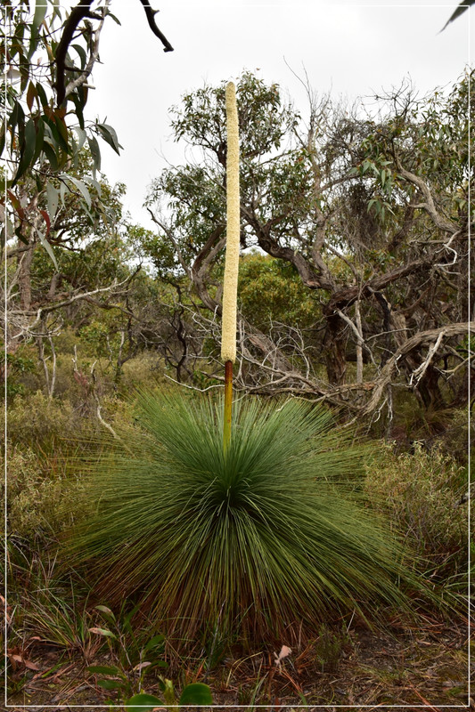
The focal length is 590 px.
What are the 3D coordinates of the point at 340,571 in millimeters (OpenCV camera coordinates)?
(511, 1068, 2898)

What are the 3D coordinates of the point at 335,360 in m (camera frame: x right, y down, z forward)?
(1.28, 0.06, 7.68)

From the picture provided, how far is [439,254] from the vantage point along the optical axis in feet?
20.7

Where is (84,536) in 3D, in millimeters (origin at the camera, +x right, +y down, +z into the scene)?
(-828, 974, 3166)

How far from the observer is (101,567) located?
297cm

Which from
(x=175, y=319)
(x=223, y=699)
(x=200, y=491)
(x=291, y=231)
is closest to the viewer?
(x=223, y=699)

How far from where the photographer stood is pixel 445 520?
3.48 m

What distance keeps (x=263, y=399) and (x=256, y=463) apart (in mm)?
2898

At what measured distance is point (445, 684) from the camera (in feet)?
8.32

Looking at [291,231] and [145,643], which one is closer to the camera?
[145,643]

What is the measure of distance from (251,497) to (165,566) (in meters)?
0.53

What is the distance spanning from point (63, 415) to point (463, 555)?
4354 millimetres

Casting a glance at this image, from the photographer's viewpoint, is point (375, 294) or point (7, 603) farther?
point (375, 294)

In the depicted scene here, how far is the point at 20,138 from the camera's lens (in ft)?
8.00

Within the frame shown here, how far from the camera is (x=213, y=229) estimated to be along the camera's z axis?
8.11 m

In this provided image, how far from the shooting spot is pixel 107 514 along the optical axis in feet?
10.2

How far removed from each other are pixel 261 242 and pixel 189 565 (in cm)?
548

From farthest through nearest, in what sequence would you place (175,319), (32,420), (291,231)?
(175,319) → (291,231) → (32,420)

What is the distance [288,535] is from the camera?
280 cm

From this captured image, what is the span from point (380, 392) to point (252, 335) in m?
1.80

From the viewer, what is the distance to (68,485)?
400 cm

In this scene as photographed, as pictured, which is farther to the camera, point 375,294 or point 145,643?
point 375,294

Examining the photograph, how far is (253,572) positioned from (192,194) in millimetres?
6076
